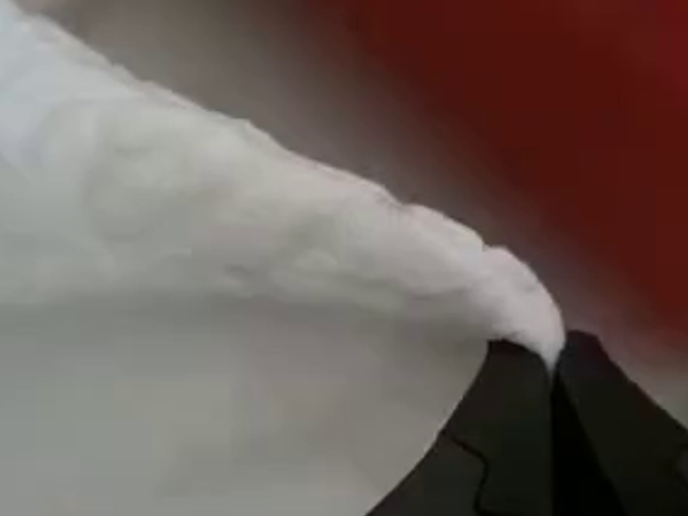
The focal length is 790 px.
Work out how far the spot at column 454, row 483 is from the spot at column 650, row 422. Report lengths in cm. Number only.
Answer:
2.2
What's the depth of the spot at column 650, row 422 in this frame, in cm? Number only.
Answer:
7.2
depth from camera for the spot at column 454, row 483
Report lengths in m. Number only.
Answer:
0.064
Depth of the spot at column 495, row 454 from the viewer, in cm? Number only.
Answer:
6.8
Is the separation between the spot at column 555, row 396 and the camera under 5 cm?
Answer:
No.
